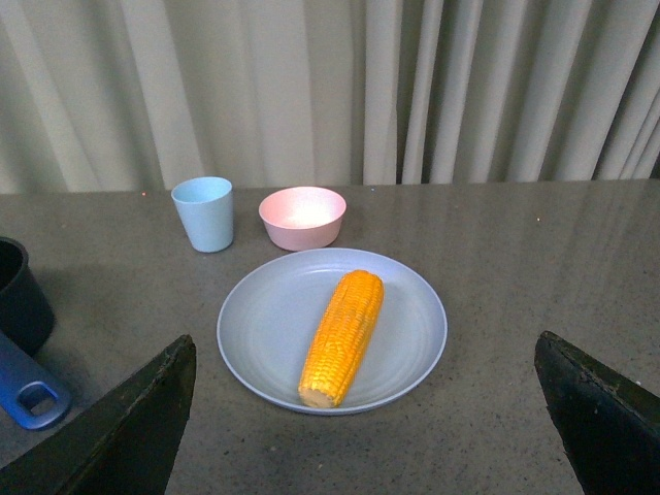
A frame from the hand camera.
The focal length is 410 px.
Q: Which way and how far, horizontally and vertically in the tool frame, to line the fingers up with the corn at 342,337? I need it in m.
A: Move the gripper 0.002 meters right and 0.170 meters down.
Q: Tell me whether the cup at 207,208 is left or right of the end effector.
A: Left.
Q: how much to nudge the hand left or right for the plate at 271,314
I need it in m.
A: Close to 0.071 meters left.
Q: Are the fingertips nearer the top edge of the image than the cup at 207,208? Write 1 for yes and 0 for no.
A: 0.
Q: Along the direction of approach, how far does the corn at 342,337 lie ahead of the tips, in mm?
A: The corn at 342,337 is 193 millimeters ahead.
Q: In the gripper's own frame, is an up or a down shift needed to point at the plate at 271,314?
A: Shift down.
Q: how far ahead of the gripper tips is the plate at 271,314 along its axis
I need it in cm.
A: 26.8 centimeters ahead.
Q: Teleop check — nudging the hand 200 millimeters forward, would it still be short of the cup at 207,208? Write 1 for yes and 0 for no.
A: 1
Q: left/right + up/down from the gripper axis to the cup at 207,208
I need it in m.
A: To center the cup at 207,208 on the tool axis, the gripper moves 0.159 meters left and 0.136 meters down.
